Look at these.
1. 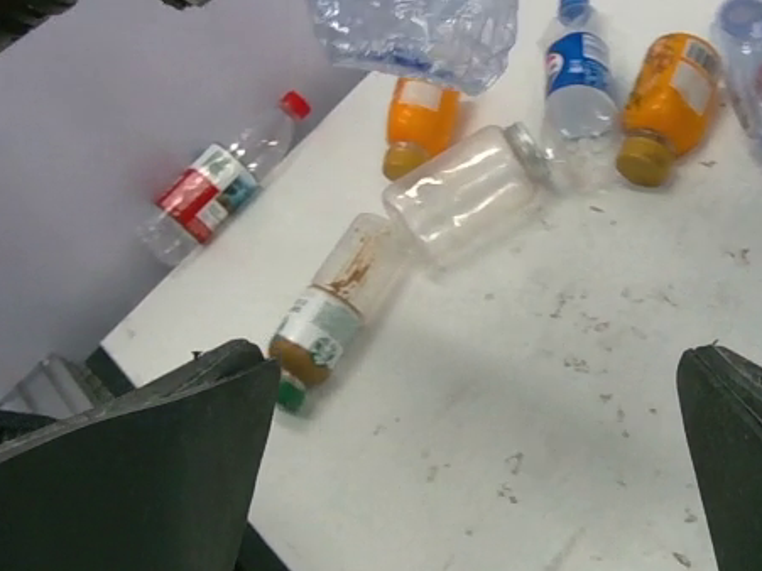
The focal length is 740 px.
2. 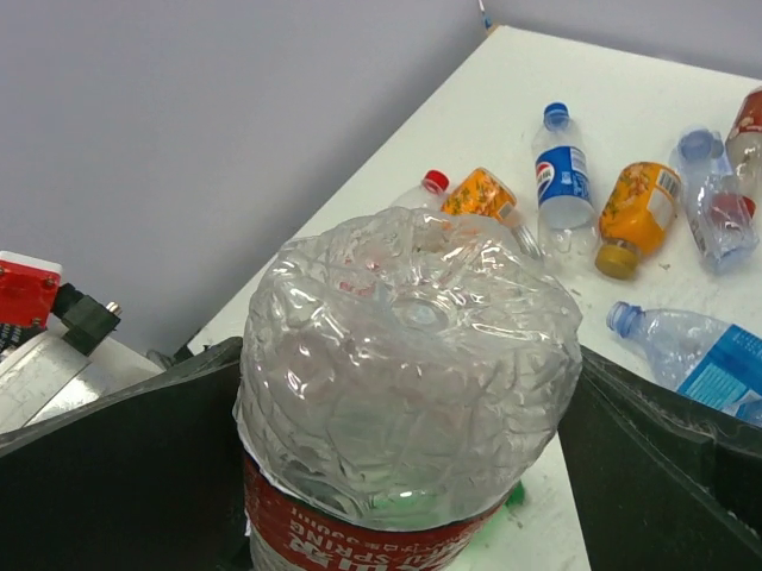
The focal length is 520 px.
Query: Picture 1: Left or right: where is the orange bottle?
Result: right
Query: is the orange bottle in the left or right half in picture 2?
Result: right
